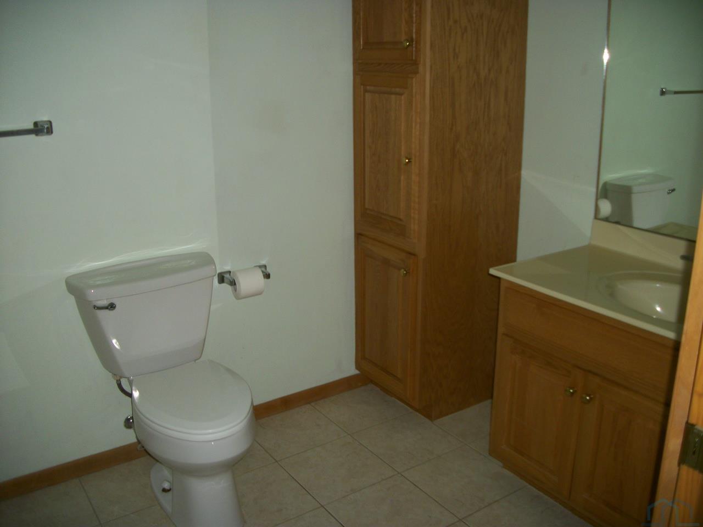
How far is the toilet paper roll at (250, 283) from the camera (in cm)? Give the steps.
Edges: (231, 286), (265, 286)
Physical span ≈ 13.3 cm
Span in pixels = 265 − 231 = 34 px
Focal length ≈ 650 px
Distance = focal length × physical span / span in pixels = 650 × 13.3 / 34 = 254.3 cm
